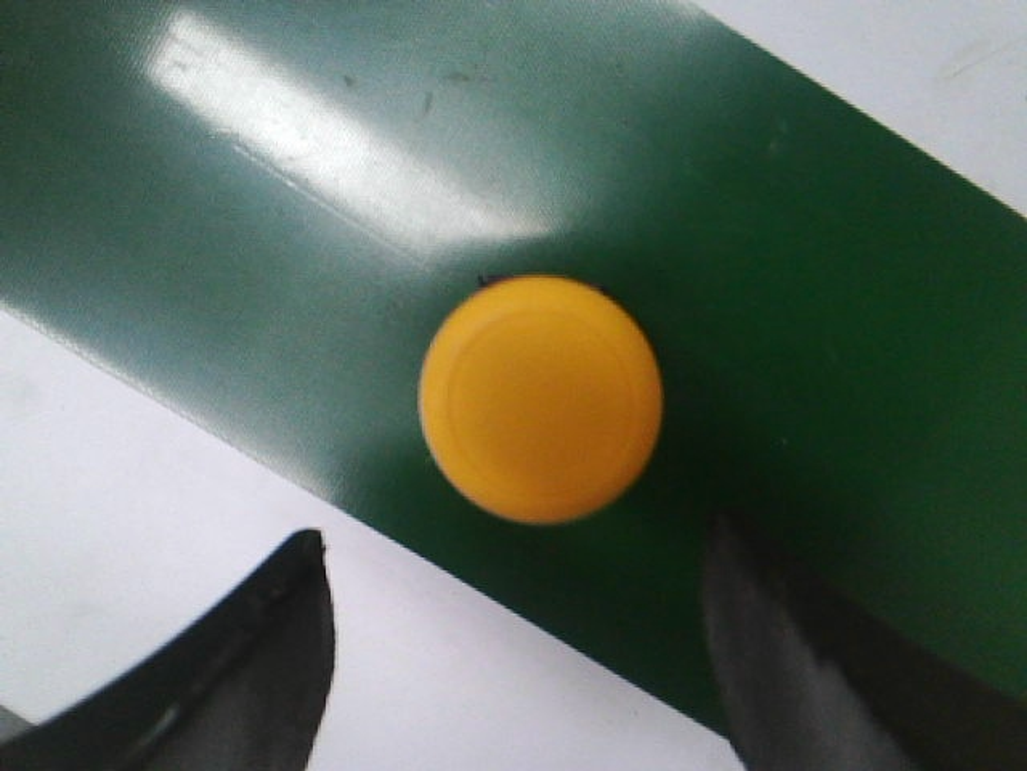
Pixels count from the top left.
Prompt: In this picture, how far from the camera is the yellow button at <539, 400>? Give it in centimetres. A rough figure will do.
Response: About 13 centimetres.

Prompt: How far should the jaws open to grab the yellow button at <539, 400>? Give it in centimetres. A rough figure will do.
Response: Something like 4 centimetres.

